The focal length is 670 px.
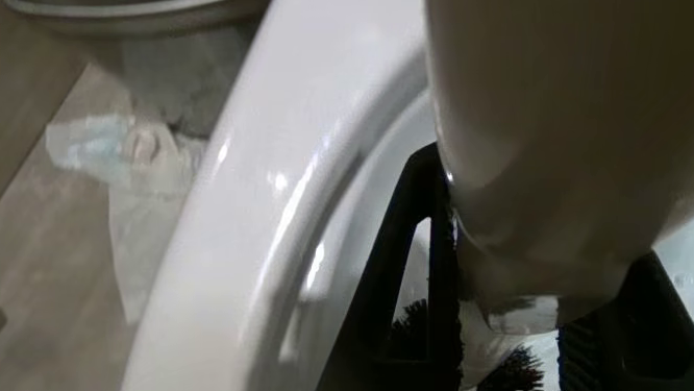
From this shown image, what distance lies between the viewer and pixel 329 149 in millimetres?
269

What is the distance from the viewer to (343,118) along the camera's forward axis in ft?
0.88

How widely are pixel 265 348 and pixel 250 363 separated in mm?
13

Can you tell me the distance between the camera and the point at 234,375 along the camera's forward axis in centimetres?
25.7

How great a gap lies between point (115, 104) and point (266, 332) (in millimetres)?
543

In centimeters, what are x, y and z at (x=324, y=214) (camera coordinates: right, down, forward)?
(-0.9, 0.8, 29.6)

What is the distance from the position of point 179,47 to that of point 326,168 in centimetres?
25.7

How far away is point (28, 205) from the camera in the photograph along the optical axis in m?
0.73

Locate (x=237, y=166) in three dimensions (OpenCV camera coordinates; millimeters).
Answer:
(-41, -12, 268)

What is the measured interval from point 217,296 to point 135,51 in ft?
0.93

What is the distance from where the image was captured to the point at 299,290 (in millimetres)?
302

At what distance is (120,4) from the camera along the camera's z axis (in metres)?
0.42

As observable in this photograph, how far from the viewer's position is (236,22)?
17.12 inches

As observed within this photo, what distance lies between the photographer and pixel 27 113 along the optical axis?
0.71m

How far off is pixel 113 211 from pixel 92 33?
32.4cm

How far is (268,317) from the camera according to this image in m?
0.26

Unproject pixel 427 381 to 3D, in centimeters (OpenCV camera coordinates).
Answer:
(1.0, 2.2, 8.0)
